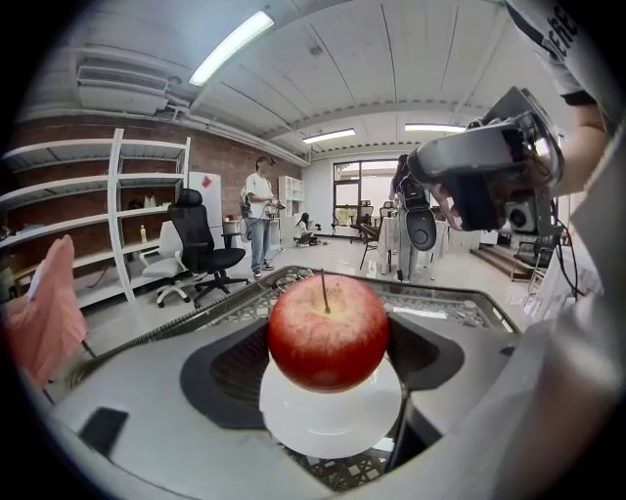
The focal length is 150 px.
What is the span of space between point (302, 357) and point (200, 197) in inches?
71.34

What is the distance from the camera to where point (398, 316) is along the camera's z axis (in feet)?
0.335

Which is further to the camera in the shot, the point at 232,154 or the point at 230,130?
the point at 232,154

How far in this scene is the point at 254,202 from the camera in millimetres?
1656

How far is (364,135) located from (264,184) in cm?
282.5

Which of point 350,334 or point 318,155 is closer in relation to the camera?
point 350,334

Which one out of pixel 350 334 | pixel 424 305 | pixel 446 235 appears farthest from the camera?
pixel 446 235

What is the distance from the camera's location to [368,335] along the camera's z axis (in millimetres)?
96

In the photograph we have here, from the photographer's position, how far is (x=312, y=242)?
352.9 centimetres

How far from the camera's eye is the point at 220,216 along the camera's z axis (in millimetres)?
1891

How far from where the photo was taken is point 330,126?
2604 millimetres

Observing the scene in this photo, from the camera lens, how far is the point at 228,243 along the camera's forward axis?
1509 millimetres

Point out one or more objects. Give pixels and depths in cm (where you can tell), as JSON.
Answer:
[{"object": "office chair", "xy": [200, 248]}, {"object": "apple", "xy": [327, 331], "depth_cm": 9.6}, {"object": "plate", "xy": [323, 434]}]

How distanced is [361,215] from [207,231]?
11.841ft

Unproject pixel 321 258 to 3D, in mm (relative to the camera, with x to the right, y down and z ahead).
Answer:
(-47, 175, 2552)

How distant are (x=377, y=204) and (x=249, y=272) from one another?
379.1 cm

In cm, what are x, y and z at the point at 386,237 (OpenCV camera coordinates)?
(74.6, -12.6, 167.7)

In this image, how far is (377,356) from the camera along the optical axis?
0.096 m
